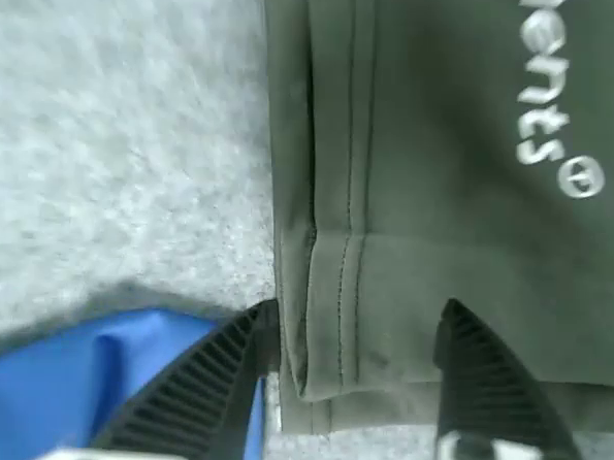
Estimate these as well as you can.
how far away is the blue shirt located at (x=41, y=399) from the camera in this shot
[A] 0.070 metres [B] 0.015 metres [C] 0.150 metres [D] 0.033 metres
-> [C]
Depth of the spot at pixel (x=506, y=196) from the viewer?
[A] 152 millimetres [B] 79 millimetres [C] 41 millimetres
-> [A]
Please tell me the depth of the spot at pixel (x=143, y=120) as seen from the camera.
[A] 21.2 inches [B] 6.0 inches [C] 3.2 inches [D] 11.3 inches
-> [B]
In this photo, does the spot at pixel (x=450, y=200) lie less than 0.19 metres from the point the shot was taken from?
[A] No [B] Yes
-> [B]
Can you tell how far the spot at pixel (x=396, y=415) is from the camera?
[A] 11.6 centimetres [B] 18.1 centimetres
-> [B]
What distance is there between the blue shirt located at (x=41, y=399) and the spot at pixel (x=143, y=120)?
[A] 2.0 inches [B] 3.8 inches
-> [B]
